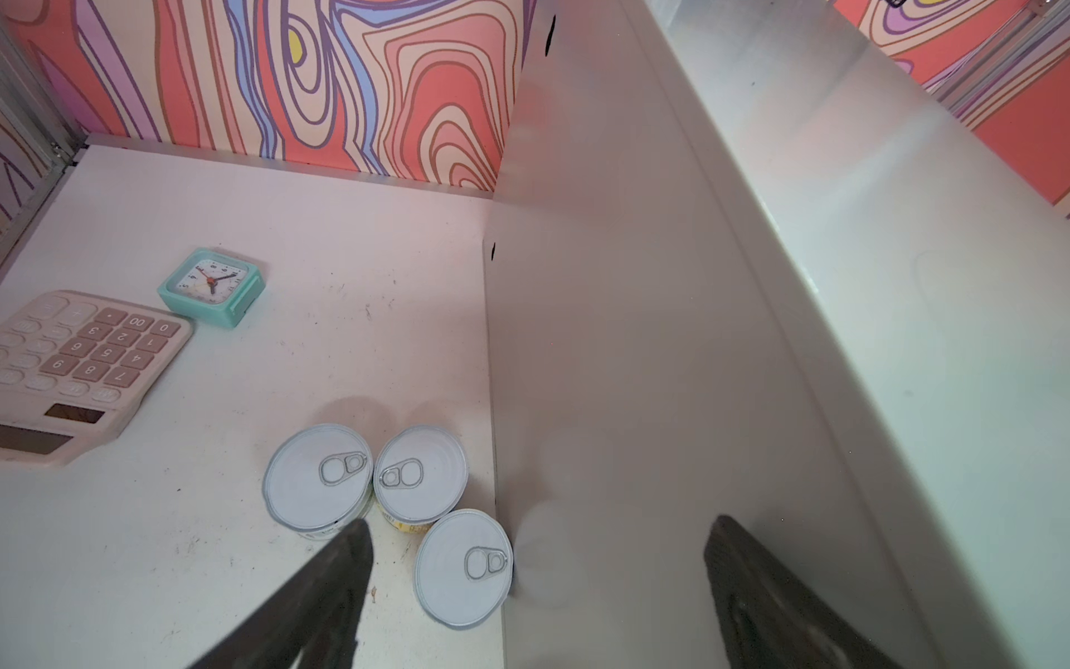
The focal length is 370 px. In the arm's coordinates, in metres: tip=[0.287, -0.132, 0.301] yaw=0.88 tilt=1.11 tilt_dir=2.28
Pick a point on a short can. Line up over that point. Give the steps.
Short can: pixel (463, 568)
Where the gripper would land: (435, 590)
Error right in the image ≈ 0.020 m
Error up in the image ≈ 0.014 m
Image right, in the arm's axes = (cos(yaw), sin(yaw)) = (cos(0.88), sin(0.88)) = (0.637, 0.771)
Image up, in the arm's axes = (-sin(yaw), cos(yaw)) = (-0.771, 0.637)
Move = error right * image right + error up * image up = 0.020 * (0.637, 0.771) + 0.014 * (-0.771, 0.637) = (0.002, 0.024) m
Goal = tip + move = (0.287, -0.132) + (0.002, 0.024) = (0.289, -0.108) m
Distance to move = sqrt(0.002^2 + 0.024^2) = 0.024 m
Lined up before the move (within 0.02 m)? 0.024 >= 0.02, so no
